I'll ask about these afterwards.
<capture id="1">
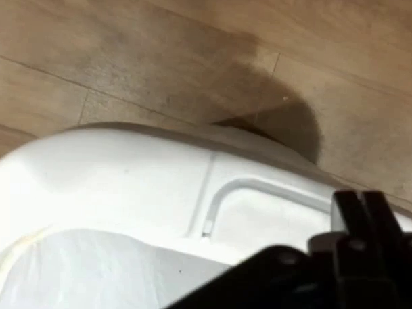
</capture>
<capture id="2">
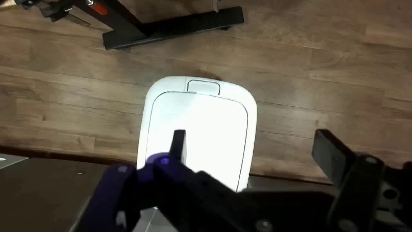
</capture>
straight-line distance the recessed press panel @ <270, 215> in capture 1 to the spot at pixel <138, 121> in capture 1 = 22.6 inches
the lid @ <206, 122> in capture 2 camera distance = 24.7 inches
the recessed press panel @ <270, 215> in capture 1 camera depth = 8.4 inches
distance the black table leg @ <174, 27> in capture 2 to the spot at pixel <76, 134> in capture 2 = 29.3 inches
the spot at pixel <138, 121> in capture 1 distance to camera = 30.2 inches
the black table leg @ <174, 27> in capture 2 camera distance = 43.8 inches
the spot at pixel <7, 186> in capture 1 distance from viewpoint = 8.7 inches
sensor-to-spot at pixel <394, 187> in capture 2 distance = 4.4 inches
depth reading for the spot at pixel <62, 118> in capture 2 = 48.0 inches
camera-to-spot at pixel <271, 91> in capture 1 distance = 29.2 inches
